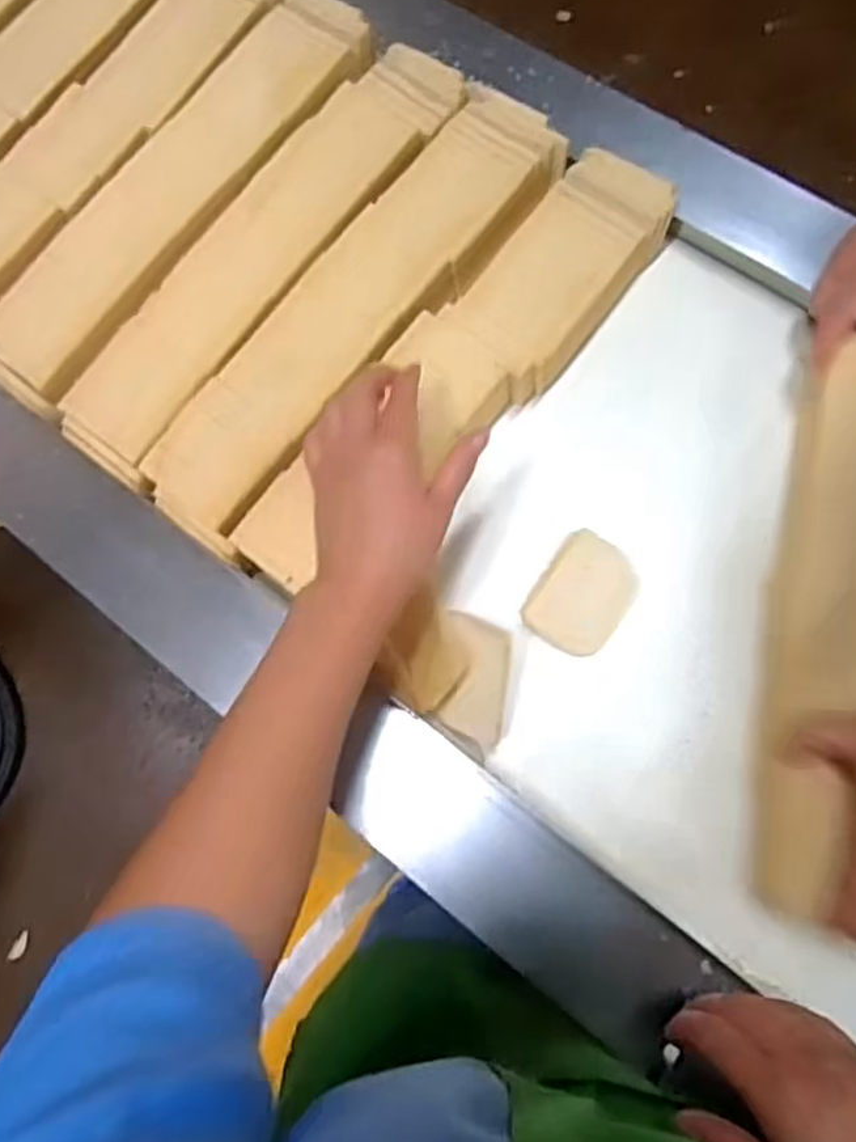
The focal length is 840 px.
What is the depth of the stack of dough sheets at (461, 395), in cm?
57.2
